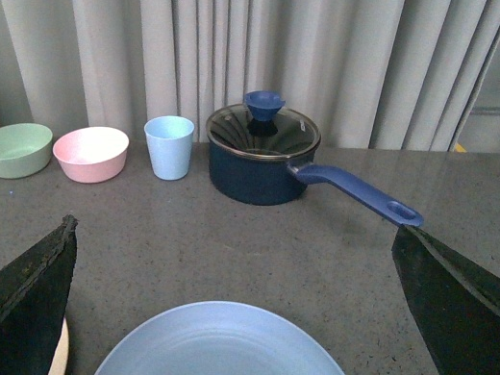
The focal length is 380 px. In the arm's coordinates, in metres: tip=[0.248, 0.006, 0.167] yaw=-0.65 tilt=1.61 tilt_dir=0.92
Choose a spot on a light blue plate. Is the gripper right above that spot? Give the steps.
Light blue plate: at (219, 340)
Going straight down, the gripper lands: below the picture
Error right in the picture ≈ 0.003 m
Error up in the picture ≈ 0.157 m
Picture right, in the arm's axes = (cos(yaw), sin(yaw)) = (cos(-0.65), sin(-0.65)) = (0.796, -0.605)
Picture up, in the arm's axes = (-sin(yaw), cos(yaw)) = (0.605, 0.796)
Move = error right × picture right + error up × picture up = 0.003 × (0.796, -0.605) + 0.157 × (0.605, 0.796) = (0.097, 0.123) m
Goal = tip + move = (0.248, 0.006) + (0.097, 0.123) = (0.345, 0.129) m
Length of the move = √(0.097² + 0.123²) = 0.157 m
Lined up (within 0.02 m)? 0.157 ≥ 0.02, so no
